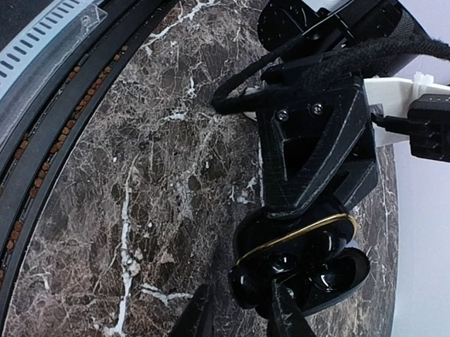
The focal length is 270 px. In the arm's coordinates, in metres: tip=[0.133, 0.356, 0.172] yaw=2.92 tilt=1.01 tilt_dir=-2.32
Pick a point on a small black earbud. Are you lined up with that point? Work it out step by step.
Small black earbud: pixel (246, 282)
Where the gripper would land if it went straight down: (238, 294)
Offset right in the picture ≈ 0.003 m
Offset up in the picture ≈ 0.005 m
Picture right, in the arm's axes = (cos(yaw), sin(yaw)) = (cos(2.92), sin(2.92)) = (-0.976, 0.220)
Picture up, in the arm's axes = (-sin(yaw), cos(yaw)) = (-0.220, -0.976)
Move = offset right · picture right + offset up · picture up = 0.003 · (-0.976, 0.220) + 0.005 · (-0.220, -0.976) = (-0.004, -0.004) m
Goal = tip + move = (0.133, 0.356) + (-0.004, -0.004) = (0.129, 0.352) m
Distance to move = √((-0.004)² + (-0.004)²) = 0.006 m
Lined up (within 0.02 m)? 0.006 < 0.02, so yes
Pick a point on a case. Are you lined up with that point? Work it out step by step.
Case: pixel (309, 241)
Where the gripper would land if it went straight down: (238, 294)
Offset right in the picture ≈ 0.020 m
Offset up in the picture ≈ 0.021 m
Picture right, in the arm's axes = (cos(yaw), sin(yaw)) = (cos(2.92), sin(2.92)) = (-0.976, 0.220)
Picture up, in the arm's axes = (-sin(yaw), cos(yaw)) = (-0.220, -0.976)
Move = offset right · picture right + offset up · picture up = 0.020 · (-0.976, 0.220) + 0.021 · (-0.220, -0.976) = (-0.024, -0.016) m
Goal = tip + move = (0.133, 0.356) + (-0.024, -0.016) = (0.109, 0.340) m
Distance to move = √((-0.024)² + (-0.016)²) = 0.029 m
Lined up (within 0.02 m)? 0.029 ≥ 0.02, so no
